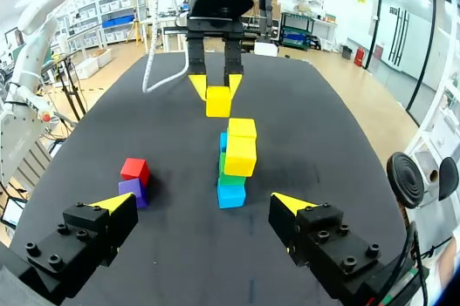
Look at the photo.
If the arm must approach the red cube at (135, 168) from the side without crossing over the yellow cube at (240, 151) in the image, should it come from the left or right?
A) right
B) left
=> B
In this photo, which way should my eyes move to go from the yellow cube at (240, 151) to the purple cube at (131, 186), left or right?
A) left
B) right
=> A
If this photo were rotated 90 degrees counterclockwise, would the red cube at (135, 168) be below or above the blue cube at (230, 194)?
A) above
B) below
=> B
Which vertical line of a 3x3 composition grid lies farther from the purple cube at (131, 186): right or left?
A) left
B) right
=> B
